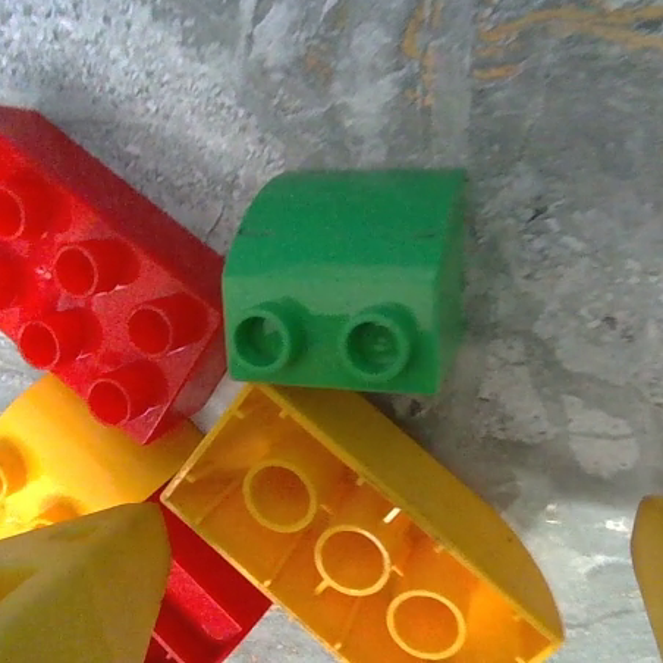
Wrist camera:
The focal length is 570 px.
(1) If the robot finishes with the red hollow plastic brick near 43,244 and moves on to the yellow lego near 307,487, is its sideways motion in the image to the right or left?
Solution: right
(2) If a detector's box for the orange lego near 49,465 landed squarely on the yellow lego near 307,487, is the box displaced to the right or left of where it belongs?
Solution: right
(3) If the orange lego near 49,465 gets towed away from the middle of the image, which side goes first, left or right?
Solution: left
